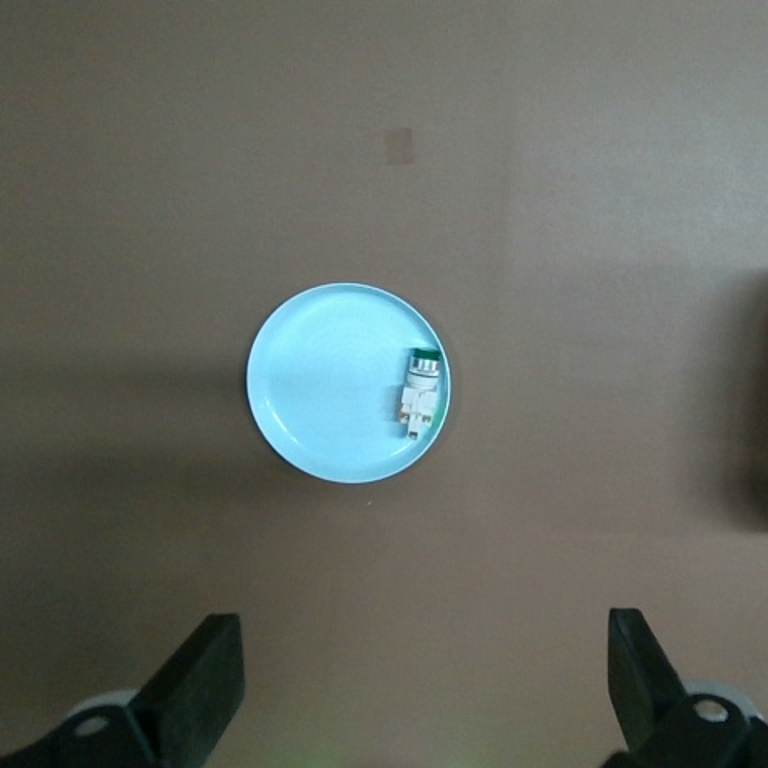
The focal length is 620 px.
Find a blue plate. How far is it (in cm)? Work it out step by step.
Position in the image: (328, 359)
Edges: (247, 383), (450, 383)
Apparent size = 450 - 247 = 203 px
True size ≈ 18.5 cm
Distance = focal length * true size / apparent size = 620 * 18.5 / 203 = 56.5 cm
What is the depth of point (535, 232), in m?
0.553
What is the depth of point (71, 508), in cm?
60.0
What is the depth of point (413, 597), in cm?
62.1
